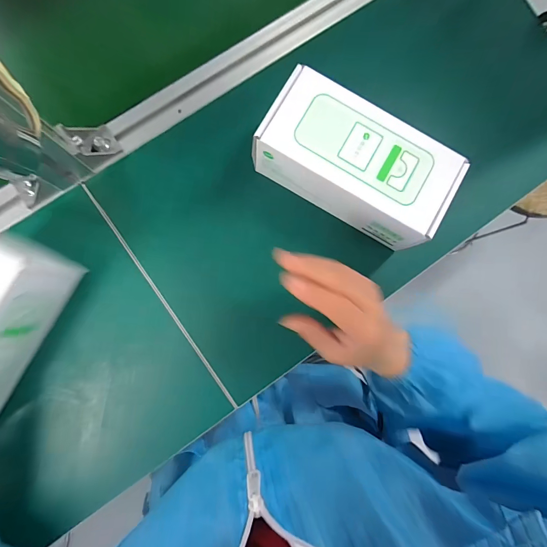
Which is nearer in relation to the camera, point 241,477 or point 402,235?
point 241,477

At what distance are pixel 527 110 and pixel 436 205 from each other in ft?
0.816

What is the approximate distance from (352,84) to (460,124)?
0.480ft

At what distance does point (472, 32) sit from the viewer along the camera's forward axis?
1.379 feet

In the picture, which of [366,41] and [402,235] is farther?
[366,41]

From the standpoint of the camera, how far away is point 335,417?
0.402 m

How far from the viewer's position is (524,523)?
13.3 cm

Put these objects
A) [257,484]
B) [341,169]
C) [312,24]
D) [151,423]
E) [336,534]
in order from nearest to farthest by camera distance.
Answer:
[336,534] < [257,484] < [341,169] < [151,423] < [312,24]

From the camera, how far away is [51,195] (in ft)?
1.163

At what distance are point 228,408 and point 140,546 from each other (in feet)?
0.446

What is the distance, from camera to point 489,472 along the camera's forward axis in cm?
24.6

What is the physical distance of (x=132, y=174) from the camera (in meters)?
0.363

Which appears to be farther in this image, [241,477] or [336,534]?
[241,477]

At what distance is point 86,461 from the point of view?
1.114ft

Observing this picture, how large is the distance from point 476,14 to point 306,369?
0.525 metres

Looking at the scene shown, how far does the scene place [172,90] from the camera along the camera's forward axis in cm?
37.7

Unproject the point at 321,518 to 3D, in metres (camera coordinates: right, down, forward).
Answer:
(0.032, 0.160, 0.215)

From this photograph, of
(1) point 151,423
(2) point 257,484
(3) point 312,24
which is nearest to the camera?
(2) point 257,484

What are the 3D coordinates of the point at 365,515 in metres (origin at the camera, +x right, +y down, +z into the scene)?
(0.059, 0.154, 0.210)

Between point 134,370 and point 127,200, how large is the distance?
18.3 centimetres

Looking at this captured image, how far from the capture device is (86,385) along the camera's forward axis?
1.121ft

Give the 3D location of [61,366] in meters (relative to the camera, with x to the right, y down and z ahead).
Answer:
(-0.220, 0.097, 0.343)

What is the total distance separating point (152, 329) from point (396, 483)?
26.2 centimetres
